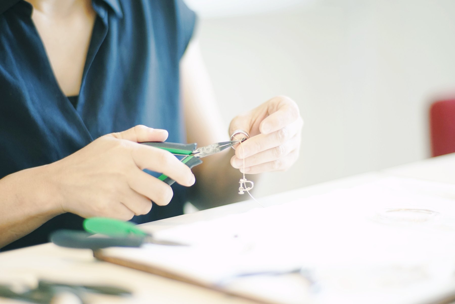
Which is more close to camera, the jewelry wire at pixel (x=243, y=172) or the point at (x=131, y=113)? Answer in a sentence.
That would be the jewelry wire at pixel (x=243, y=172).
What's the depth to the pliers at pixel (x=189, y=152)? Round it. Tell me briefly.
65 centimetres from the camera.
Say the depth of the point at (x=138, y=22). Round it. Tell me briefly.
About 87 centimetres.
Is the green rubber grip at pixel (x=111, y=227) less than 25 centimetres from the camera? Write 1 for yes and 0 for no.
0
Would the point at (x=255, y=158) be more than 180 centimetres from the camera in this shot? Write 1 for yes and 0 for no.
0
Has the point at (x=49, y=128) got more than 100 centimetres of space between it and the camera? Write 1 for yes and 0 for no.
0
Please compute the straight-line distance between the jewelry wire at pixel (x=243, y=172) and the pliers at pixel (x=189, y=152). Round it. Tell me briefly.
Approximately 10 centimetres.
